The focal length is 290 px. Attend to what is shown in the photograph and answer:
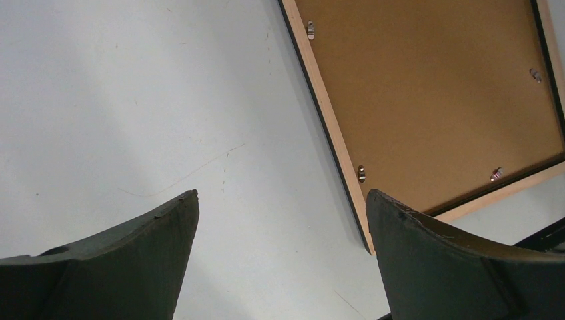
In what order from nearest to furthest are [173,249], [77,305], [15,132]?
[77,305] < [173,249] < [15,132]

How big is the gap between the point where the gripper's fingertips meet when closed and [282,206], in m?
0.23

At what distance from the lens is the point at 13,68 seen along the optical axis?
1.072 ft

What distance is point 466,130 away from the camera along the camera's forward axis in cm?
39.1

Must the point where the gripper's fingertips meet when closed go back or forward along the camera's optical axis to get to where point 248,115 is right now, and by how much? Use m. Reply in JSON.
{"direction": "forward", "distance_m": 0.214}

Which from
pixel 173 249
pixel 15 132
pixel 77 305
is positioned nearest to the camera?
pixel 77 305

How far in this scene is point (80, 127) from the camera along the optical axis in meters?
0.34

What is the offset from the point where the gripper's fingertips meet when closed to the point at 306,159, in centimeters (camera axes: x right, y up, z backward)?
(3.0, 2.1, -22.8)

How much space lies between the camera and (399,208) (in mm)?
113

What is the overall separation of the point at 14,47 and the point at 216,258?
13.46 inches

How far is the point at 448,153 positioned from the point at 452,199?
66mm

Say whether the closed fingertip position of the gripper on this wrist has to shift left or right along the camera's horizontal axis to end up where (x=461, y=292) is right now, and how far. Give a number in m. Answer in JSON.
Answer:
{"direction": "right", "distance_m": 0.045}

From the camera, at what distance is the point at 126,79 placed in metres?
0.34

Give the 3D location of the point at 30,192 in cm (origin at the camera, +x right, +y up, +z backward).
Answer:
(-30.5, -3.8, -34.1)

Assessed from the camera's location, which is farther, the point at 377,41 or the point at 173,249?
the point at 377,41

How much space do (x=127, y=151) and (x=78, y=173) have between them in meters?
0.06

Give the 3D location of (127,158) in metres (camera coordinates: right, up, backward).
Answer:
(-0.193, 0.003, -0.351)

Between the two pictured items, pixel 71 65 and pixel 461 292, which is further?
pixel 71 65

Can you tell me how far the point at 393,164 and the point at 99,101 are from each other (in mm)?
378

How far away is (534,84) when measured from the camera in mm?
397

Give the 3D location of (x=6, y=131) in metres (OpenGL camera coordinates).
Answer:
(-0.325, 0.034, -0.332)

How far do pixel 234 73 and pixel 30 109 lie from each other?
24.2 cm

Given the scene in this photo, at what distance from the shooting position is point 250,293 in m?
0.39

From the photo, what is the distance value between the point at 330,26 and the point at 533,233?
1.411ft

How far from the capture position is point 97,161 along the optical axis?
1.138 ft

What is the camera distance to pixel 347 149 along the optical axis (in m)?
0.37
